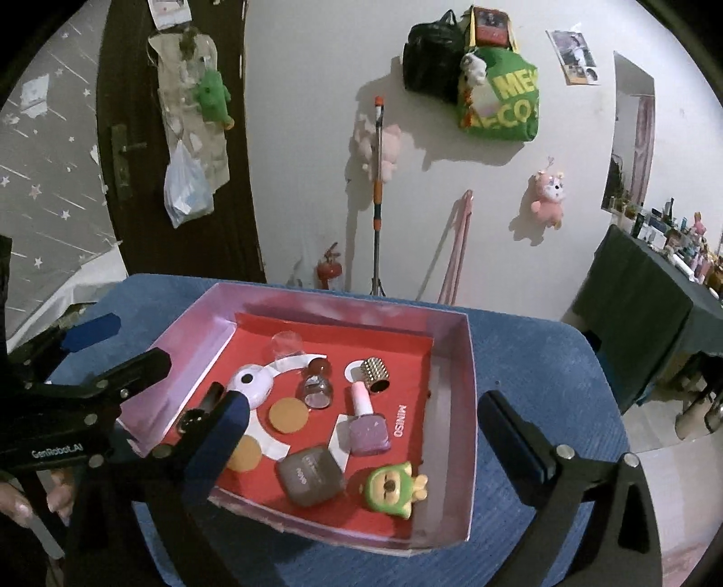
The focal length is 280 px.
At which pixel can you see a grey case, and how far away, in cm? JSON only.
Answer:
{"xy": [310, 475], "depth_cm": 19.3}

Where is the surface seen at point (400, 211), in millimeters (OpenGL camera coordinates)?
(172, 467, -1192)

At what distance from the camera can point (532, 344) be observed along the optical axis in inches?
13.27

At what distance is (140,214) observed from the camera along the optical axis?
65.3 cm

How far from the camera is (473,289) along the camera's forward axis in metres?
1.335

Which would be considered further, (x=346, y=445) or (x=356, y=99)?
(x=356, y=99)

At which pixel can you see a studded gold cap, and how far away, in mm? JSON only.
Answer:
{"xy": [375, 374], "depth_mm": 270}

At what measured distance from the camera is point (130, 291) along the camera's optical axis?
450mm

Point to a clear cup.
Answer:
(287, 346)

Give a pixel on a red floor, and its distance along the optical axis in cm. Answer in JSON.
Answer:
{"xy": [410, 369], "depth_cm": 30.0}

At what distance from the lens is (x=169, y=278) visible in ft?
1.586

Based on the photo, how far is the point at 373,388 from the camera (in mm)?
278

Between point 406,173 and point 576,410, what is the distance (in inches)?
43.51

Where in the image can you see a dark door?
(136, 158)

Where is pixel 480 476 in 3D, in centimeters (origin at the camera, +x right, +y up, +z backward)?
(10.7, -14.7, -20.3)

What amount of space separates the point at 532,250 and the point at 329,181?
3.351ft

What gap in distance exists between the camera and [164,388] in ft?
0.813

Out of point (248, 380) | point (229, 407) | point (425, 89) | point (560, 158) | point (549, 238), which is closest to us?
point (229, 407)

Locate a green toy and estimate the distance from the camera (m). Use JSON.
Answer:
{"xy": [391, 490], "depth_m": 0.170}

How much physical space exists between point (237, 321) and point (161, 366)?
0.758ft

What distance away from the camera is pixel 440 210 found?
114.2 cm

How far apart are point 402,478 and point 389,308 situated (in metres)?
0.175
